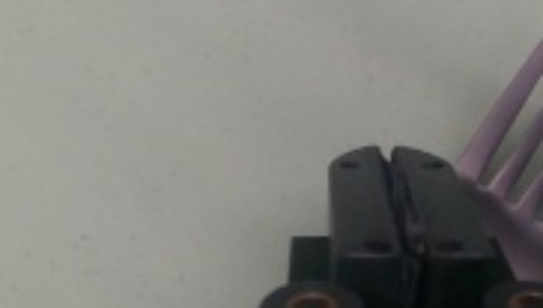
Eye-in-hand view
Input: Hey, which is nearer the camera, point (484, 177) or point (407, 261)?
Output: Point (407, 261).
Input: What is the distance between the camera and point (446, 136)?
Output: 12.3 centimetres.
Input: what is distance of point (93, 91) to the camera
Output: 13.9 centimetres.
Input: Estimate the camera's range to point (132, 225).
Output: 12.7 centimetres.
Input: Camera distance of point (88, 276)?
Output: 12.5 centimetres.
